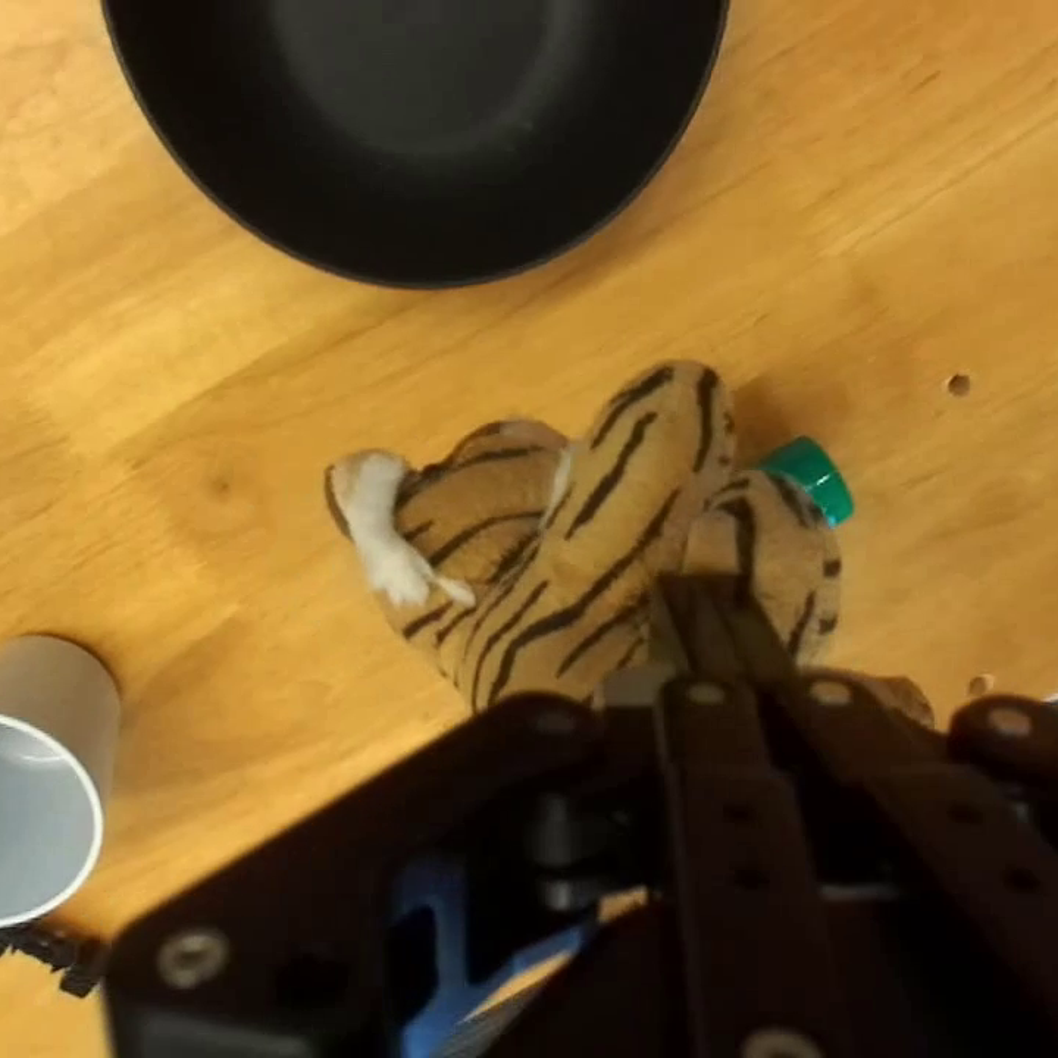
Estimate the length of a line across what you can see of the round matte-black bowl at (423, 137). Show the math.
Real size ≈ 14.4 cm
Opposite edges: (166, 144), (673, 144)
Apparent size = 673 - 166 = 507 px
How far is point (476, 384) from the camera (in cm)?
39.3
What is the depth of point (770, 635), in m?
0.146
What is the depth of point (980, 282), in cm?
40.3
